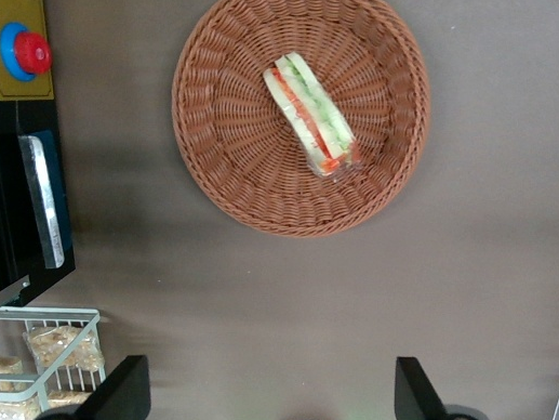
Which sits closer to the camera, the surface at (10,176) or the surface at (68,191), in this frame?
Answer: The surface at (10,176)
Which sits closer to the camera, the surface at (103,317) or the surface at (62,228), in this frame?
Answer: The surface at (62,228)
Is the surface at (120,96) more distant from the camera than 90 centimeters? Yes or no?
Answer: No
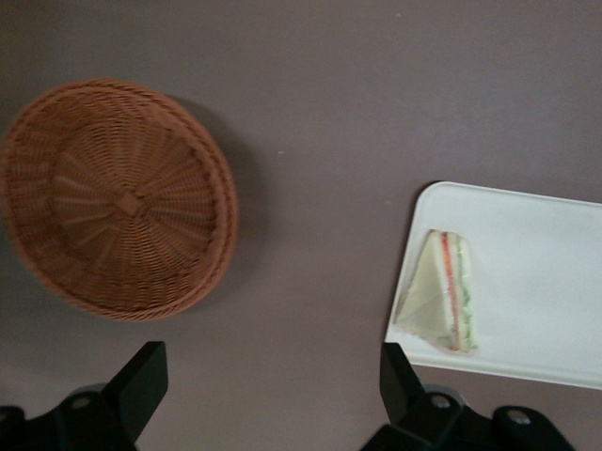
Which sits closer to the camera, the surface at (372,328) or the surface at (542,90), in this frame?
Answer: The surface at (542,90)
Is the surface at (520,341) more distant from the camera than 24 centimeters? Yes or no?
Answer: Yes
